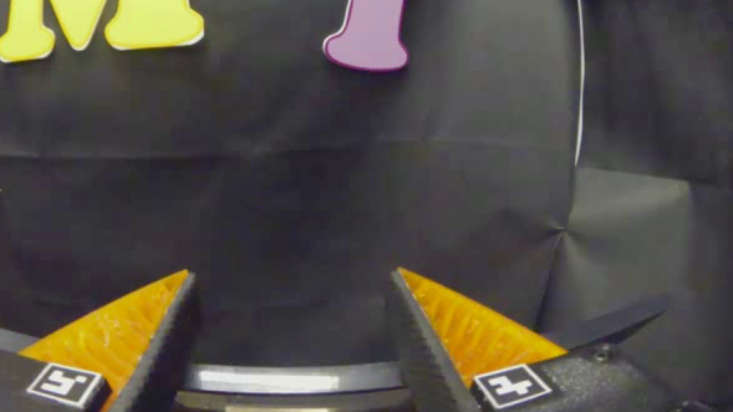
- What depth does the camera see pixel (98, 4) at?
A: 0.565m B: 0.394m
- B
- Between pixel (503, 288) and pixel (102, 209), which is further from where the shot was taken?
A: pixel (102, 209) B: pixel (503, 288)
- B
- For this image, determine the depth of pixel (122, 253).
A: 0.264m B: 0.570m C: 0.122m D: 0.056m
- B
- Straight-line distance, pixel (102, 209) to pixel (352, 167)?
A: 0.282m B: 0.405m
- B
- Judging from the image, how far is pixel (122, 253) from pixel (469, 132)?
A: 0.604m B: 0.354m C: 1.030m D: 0.208m
- A
- Give me the depth of pixel (469, 132).
A: 0.610m B: 0.169m C: 1.161m D: 0.321m
- A
- Give the depth of pixel (352, 167) relative to the camera.
A: 0.318m B: 0.613m C: 1.182m D: 2.280m
- B
